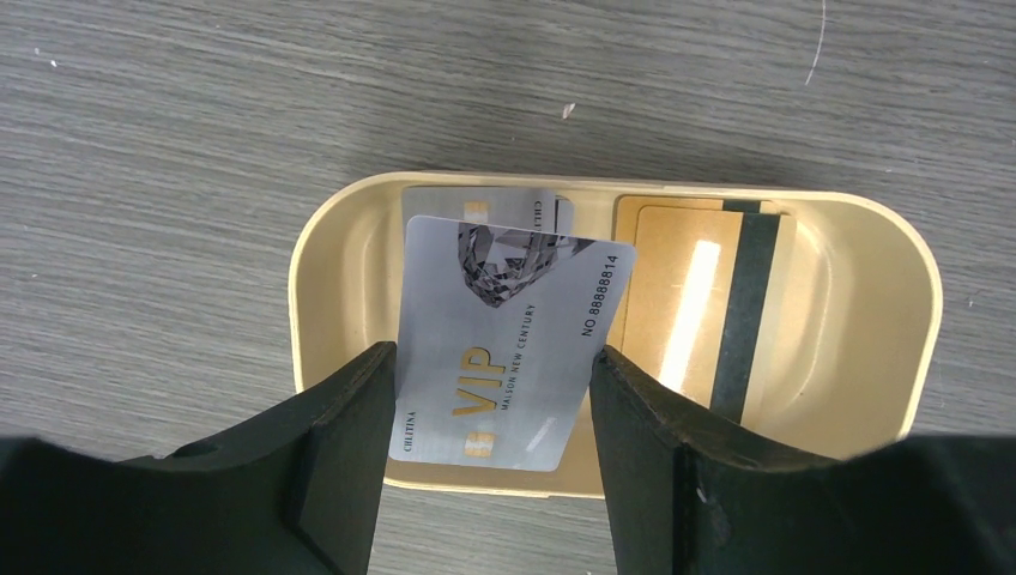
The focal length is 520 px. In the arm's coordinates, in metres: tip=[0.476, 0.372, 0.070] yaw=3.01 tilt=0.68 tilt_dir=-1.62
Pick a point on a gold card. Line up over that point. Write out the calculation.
Gold card: at (693, 332)
Spot straight below the gripper: (491, 356)
Offset right in the image ≈ 0.070 m
Offset up in the image ≈ -0.005 m (as if seen from straight overhead; perspective puts the point's pixel above the landing spot)
Image right, in the arm's axes = (cos(yaw), sin(yaw)) = (cos(3.01), sin(3.01)) = (-0.991, 0.131)
Image up, in the arm's axes = (-sin(yaw), cos(yaw)) = (-0.131, -0.991)
Move = offset right × image right + offset up × image up = 0.070 × (-0.991, 0.131) + (-0.005) × (-0.131, -0.991) = (-0.069, 0.014) m
New position = tip + move = (0.476, 0.372) + (-0.069, 0.014) = (0.407, 0.386) m
Length of the move = √((-0.069)² + 0.014²) = 0.070 m
Already lined up (within 0.02 m)? 0.070 ≥ 0.02, so no
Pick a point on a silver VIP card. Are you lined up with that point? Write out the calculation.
Silver VIP card: at (513, 290)
Spot straight below the gripper: (491, 356)
Offset right in the image ≈ 0.007 m
Offset up in the image ≈ 0.021 m
Image right, in the arm's axes = (cos(yaw), sin(yaw)) = (cos(3.01), sin(3.01)) = (-0.991, 0.131)
Image up, in the arm's axes = (-sin(yaw), cos(yaw)) = (-0.131, -0.991)
Move = offset right × image right + offset up × image up = 0.007 × (-0.991, 0.131) + 0.021 × (-0.131, -0.991) = (-0.010, -0.020) m
New position = tip + move = (0.476, 0.372) + (-0.010, -0.020) = (0.466, 0.352) m
Length of the move = √((-0.010)² + (-0.020)²) = 0.022 m
Lined up (within 0.02 m)? 0.022 ≥ 0.02, so no
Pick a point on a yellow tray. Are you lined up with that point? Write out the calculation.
Yellow tray: at (862, 318)
Spot straight below the gripper: (491, 356)
Offset right in the image ≈ 0.123 m
Offset up in the image ≈ 0.004 m
Image right, in the arm's axes = (cos(yaw), sin(yaw)) = (cos(3.01), sin(3.01)) = (-0.991, 0.131)
Image up, in the arm's axes = (-sin(yaw), cos(yaw)) = (-0.131, -0.991)
Move = offset right × image right + offset up × image up = 0.123 × (-0.991, 0.131) + 0.004 × (-0.131, -0.991) = (-0.122, 0.012) m
New position = tip + move = (0.476, 0.372) + (-0.122, 0.012) = (0.354, 0.384) m
Length of the move = √((-0.122)² + 0.012²) = 0.123 m
Lined up (within 0.02 m)? 0.123 ≥ 0.02, so no
